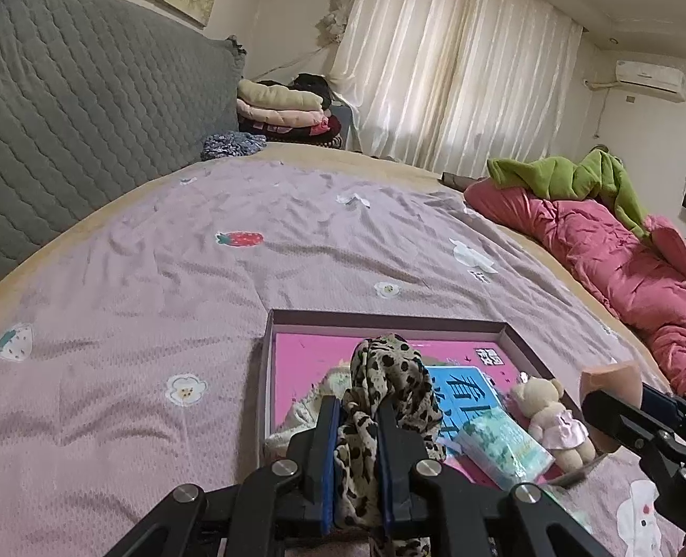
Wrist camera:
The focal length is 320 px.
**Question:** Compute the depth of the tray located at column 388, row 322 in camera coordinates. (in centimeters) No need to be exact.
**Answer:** 36 centimetres

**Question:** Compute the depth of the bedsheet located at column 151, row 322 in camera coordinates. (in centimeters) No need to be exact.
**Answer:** 30 centimetres

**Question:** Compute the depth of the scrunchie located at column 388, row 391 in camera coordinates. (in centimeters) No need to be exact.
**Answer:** 11 centimetres

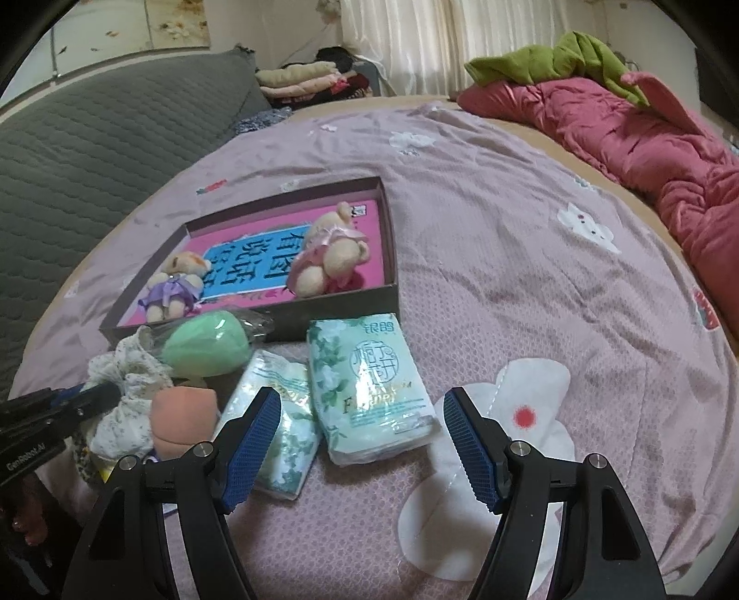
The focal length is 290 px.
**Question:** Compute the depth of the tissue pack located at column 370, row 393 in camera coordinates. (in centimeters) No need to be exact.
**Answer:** 13 centimetres

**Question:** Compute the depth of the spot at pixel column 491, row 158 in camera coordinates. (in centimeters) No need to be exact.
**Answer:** 40 centimetres

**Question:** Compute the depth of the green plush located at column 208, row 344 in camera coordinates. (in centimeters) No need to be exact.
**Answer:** 15 centimetres

